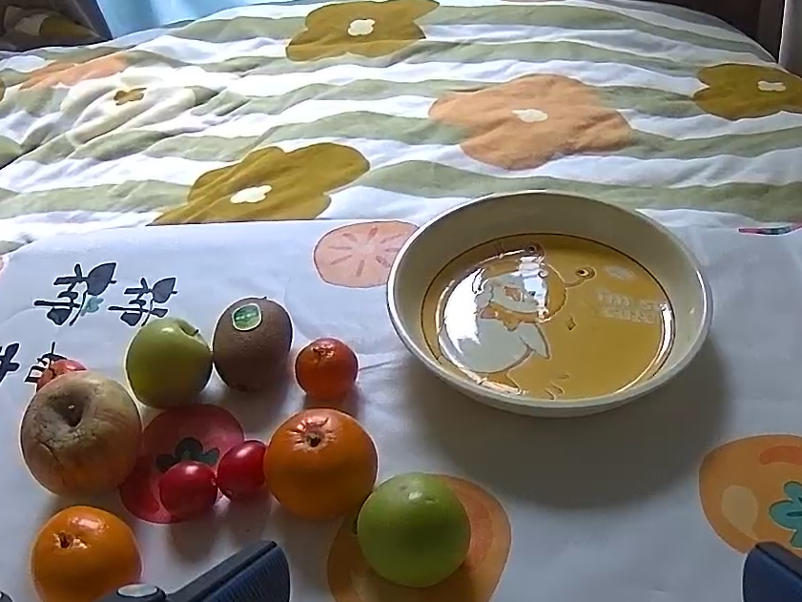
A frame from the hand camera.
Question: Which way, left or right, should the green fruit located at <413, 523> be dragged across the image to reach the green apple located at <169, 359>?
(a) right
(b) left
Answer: (b)

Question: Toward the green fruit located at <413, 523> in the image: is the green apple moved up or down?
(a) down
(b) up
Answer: (a)

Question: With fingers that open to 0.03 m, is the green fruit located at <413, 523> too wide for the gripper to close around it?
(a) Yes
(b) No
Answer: (a)

